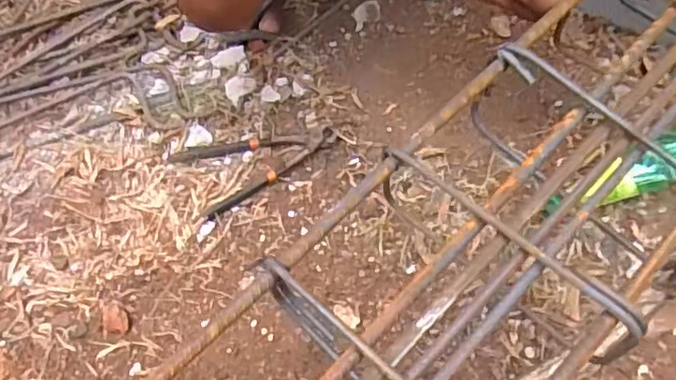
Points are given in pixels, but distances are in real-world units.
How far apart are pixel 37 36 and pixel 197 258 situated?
1.572 ft

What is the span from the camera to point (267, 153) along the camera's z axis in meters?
0.801

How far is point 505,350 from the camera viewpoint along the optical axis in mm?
651

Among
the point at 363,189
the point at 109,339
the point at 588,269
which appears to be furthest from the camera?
the point at 588,269

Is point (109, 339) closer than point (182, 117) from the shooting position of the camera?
Yes

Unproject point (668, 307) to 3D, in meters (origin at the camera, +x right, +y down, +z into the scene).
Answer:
(0.347, 0.125, 0.676)

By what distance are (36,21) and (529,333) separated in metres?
0.841

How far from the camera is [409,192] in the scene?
76.0 cm

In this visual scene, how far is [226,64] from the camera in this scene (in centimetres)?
87.5

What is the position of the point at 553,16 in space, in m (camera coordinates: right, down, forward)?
(0.206, -0.167, 0.620)

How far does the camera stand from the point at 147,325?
25.63 inches

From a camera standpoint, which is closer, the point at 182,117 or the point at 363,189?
the point at 363,189

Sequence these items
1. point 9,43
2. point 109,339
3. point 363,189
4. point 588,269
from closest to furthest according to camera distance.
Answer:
point 363,189 → point 109,339 → point 588,269 → point 9,43

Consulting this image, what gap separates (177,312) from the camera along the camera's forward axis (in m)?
0.664

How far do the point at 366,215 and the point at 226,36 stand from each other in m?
0.361

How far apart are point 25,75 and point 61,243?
29.4 centimetres

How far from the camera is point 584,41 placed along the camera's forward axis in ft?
2.837

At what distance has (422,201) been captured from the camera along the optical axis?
753 mm

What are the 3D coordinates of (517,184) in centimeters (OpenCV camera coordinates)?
(14.6, -0.4, 51.8)

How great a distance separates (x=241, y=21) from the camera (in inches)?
23.35

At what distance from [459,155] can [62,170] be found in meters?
0.517

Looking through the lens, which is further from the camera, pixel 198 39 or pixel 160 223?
pixel 198 39

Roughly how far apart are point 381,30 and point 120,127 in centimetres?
40.3
